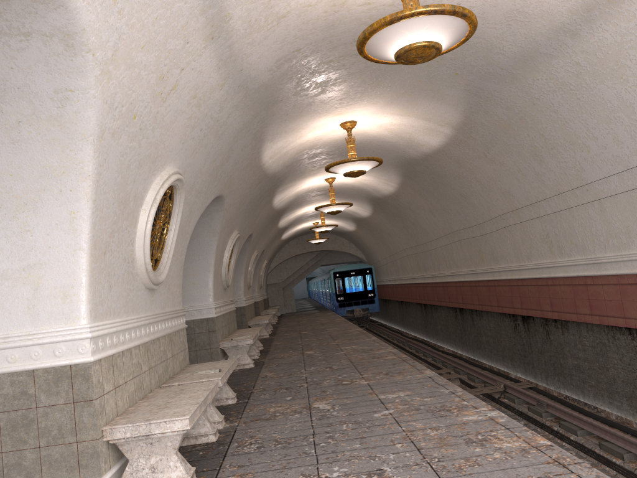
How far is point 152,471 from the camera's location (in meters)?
3.89

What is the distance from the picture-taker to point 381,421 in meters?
5.06

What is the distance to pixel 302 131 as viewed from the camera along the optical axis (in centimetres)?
915

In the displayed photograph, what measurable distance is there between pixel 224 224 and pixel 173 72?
18.5 ft

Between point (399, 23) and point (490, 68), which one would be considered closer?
point (399, 23)

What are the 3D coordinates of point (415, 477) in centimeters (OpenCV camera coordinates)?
(63, 154, 356)

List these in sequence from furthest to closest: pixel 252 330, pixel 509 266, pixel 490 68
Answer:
pixel 252 330, pixel 509 266, pixel 490 68

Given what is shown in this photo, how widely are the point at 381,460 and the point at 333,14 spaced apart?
412 centimetres

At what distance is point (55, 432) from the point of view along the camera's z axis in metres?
3.76

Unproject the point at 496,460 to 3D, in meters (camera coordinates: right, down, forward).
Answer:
(1.18, 1.48, 3.68)

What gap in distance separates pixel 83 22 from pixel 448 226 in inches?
448

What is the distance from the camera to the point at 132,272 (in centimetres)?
491

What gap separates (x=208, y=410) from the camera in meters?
5.58

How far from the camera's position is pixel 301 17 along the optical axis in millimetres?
5235

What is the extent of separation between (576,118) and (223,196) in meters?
5.08

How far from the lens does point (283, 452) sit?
14.6 feet

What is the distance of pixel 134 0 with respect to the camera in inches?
127

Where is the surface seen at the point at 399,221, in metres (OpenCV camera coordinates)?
(2.53, -0.54, 17.32)

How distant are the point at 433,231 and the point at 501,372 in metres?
4.37

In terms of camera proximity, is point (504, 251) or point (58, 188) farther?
point (504, 251)

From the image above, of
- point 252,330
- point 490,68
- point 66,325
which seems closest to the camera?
point 66,325

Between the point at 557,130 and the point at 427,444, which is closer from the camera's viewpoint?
the point at 427,444

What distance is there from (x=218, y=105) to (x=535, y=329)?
7.20 meters
